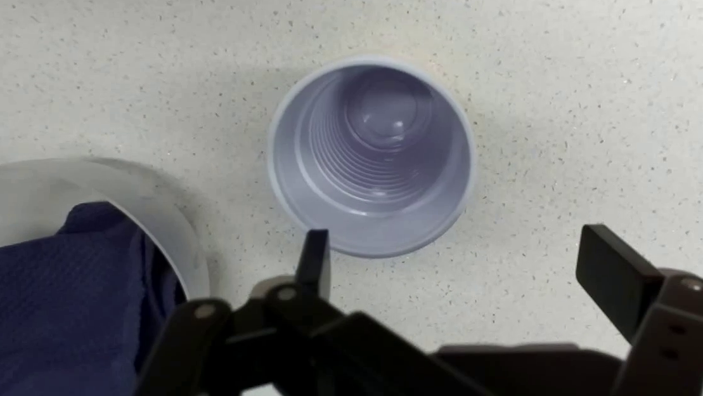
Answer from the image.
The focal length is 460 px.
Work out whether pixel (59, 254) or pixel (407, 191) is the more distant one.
pixel (59, 254)
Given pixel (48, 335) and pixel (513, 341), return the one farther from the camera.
pixel (513, 341)
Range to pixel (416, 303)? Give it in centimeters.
38.6
